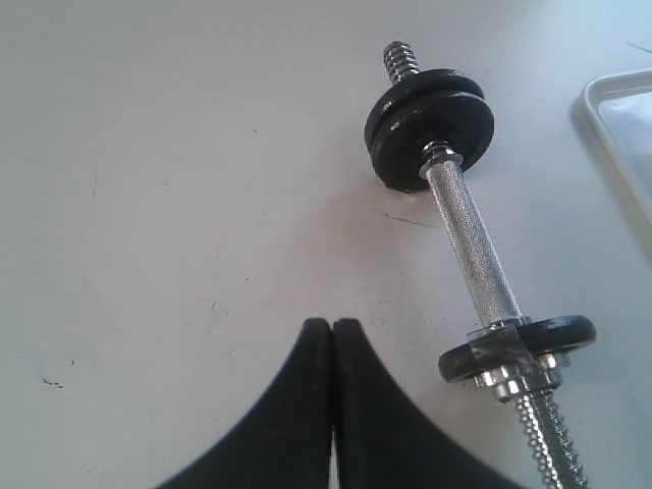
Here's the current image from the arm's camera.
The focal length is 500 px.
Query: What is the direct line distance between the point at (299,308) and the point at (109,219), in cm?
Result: About 15.6 cm.
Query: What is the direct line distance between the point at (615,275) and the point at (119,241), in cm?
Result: About 36.8 cm.
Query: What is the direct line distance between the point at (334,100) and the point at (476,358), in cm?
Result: About 26.6 cm.
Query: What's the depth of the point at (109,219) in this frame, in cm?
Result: Its depth is about 37.5 cm.
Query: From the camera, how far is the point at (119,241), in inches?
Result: Close to 14.4 in.
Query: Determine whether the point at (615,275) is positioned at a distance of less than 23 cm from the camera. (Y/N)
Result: N
